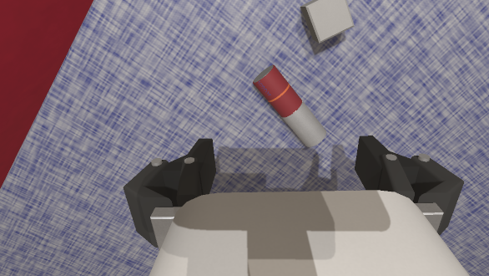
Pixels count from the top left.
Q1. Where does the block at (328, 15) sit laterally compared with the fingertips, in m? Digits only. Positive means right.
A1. 0.029

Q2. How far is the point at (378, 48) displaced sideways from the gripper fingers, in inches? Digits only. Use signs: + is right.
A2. 3.0

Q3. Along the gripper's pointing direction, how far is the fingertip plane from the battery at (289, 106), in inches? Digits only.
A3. 2.1

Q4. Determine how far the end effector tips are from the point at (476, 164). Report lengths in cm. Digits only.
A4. 21.5

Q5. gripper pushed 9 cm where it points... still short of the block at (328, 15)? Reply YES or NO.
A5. NO

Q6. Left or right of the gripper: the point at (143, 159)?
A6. left

